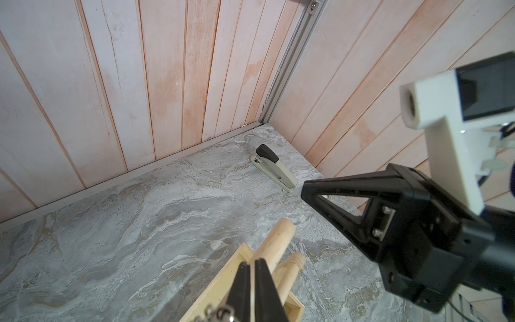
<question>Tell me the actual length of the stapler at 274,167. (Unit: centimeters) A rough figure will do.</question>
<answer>14 cm</answer>
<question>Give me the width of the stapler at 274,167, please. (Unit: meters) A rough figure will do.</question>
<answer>0.06 m</answer>
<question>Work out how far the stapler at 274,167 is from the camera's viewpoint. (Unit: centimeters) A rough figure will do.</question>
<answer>49 cm</answer>
